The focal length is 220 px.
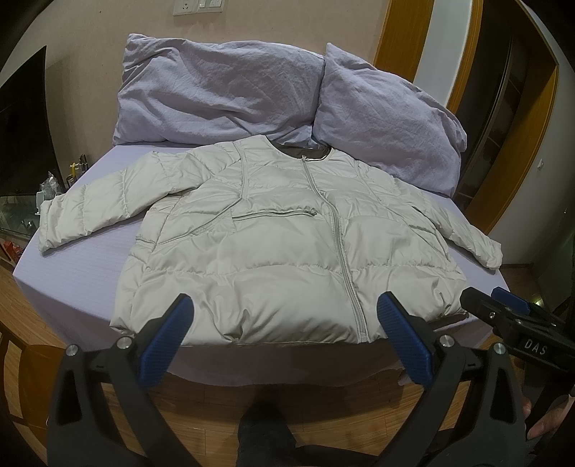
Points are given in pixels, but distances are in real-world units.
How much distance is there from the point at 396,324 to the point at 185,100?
2.111 feet

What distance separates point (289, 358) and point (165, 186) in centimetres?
32.9

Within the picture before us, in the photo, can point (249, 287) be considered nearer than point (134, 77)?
Yes

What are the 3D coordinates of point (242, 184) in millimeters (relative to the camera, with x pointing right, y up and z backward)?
(-85, 97, -412)

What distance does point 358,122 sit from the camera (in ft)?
1.79

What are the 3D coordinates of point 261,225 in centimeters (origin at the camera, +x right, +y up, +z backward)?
(-3.4, 1.2, -29.9)

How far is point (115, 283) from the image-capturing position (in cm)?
23.4

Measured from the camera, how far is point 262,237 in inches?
11.18

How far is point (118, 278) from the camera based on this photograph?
0.24 meters

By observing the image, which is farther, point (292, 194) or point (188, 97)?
point (188, 97)

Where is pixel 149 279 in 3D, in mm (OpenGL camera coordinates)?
(-160, -53, -217)

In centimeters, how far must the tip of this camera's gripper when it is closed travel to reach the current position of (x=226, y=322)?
9.3

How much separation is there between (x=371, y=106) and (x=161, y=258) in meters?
0.62

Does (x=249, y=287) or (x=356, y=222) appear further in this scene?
(x=356, y=222)

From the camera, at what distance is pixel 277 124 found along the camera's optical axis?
1.860ft

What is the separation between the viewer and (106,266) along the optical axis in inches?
9.70

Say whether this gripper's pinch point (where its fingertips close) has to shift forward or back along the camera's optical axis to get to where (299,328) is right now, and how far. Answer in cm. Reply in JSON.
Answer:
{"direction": "forward", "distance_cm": 7.2}

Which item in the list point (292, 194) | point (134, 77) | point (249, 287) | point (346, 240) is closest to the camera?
point (249, 287)

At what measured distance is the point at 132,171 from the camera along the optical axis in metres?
0.37

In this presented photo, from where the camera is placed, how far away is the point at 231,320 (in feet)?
0.62

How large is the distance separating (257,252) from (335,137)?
47.3 centimetres

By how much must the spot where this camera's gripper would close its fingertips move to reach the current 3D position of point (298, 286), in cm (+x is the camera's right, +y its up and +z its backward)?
(1.3, -2.0, -9.9)

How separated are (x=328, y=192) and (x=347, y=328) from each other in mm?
275

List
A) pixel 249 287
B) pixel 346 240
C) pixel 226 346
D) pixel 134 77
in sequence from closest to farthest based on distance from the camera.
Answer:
pixel 226 346 → pixel 249 287 → pixel 346 240 → pixel 134 77

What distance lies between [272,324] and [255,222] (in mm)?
154

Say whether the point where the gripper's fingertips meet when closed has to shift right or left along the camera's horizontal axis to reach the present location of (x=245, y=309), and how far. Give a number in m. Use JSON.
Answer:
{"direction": "left", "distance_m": 0.038}

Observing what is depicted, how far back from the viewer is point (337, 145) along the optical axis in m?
0.60
